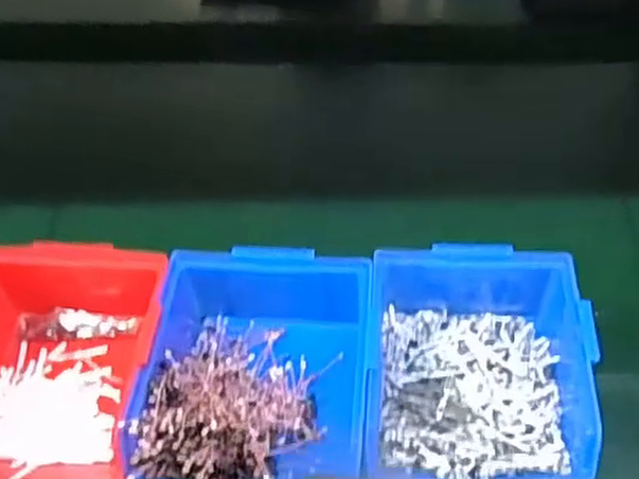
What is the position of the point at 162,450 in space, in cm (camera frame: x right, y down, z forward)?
(-8.0, 11.0, 39.3)

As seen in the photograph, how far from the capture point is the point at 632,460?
40.5 cm

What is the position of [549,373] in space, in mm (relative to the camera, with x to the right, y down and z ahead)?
(139, 81, 434)

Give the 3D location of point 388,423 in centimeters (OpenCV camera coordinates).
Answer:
(4.0, 10.4, 41.5)

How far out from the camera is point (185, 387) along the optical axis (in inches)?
16.31

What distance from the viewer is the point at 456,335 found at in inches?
18.37

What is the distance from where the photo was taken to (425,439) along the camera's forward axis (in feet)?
1.34

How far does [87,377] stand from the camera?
0.47 m

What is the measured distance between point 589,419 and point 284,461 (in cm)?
16.7

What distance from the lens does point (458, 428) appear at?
410 millimetres

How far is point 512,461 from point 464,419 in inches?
1.41

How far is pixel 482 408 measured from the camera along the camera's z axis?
1.377ft

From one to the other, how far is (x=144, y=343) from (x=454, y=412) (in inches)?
6.97

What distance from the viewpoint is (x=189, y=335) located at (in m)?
0.48

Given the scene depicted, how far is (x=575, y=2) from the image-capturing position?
714 millimetres
